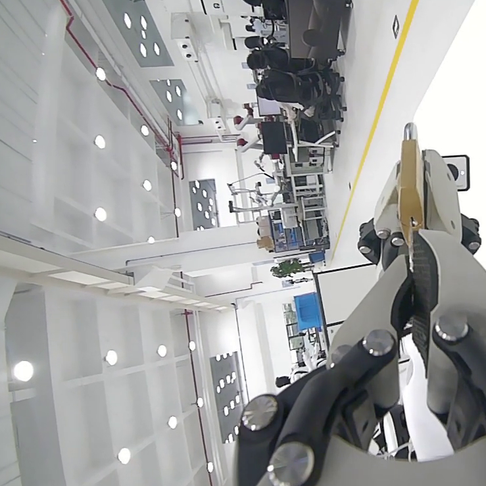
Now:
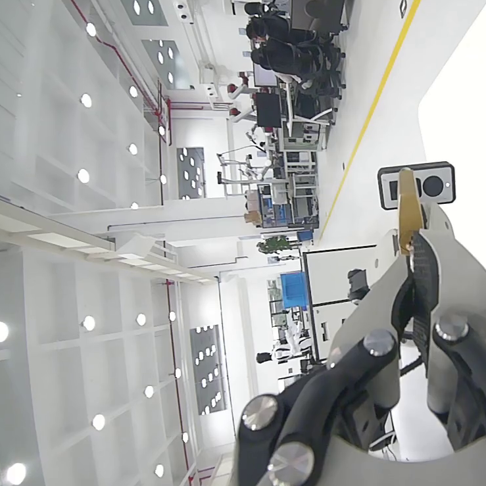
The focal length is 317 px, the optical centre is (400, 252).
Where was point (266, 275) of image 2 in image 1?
[281, 299]
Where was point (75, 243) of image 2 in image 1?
[95, 279]
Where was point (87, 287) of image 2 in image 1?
[108, 321]
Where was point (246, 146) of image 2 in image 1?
[255, 174]
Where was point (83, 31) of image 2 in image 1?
[93, 76]
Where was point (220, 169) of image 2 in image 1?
[231, 198]
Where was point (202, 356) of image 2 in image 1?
[223, 383]
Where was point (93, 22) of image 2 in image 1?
[102, 67]
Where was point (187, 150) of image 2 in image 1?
[199, 183]
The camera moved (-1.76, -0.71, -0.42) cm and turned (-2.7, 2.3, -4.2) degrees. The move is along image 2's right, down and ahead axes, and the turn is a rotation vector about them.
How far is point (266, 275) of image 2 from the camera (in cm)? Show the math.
In image 1: (281, 299)
Lens distortion: small
With the camera's turn undone = (281, 299) rotated by (2.7, -2.3, 4.2) degrees = (264, 275)
Parallax in x = 264 - 266 = -2 px, too small to triangulate
Depth ≈ 623.4 cm
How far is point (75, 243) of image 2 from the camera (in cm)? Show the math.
In image 1: (95, 279)
Lens distortion: too large to triangulate
Depth ≈ 333.4 cm
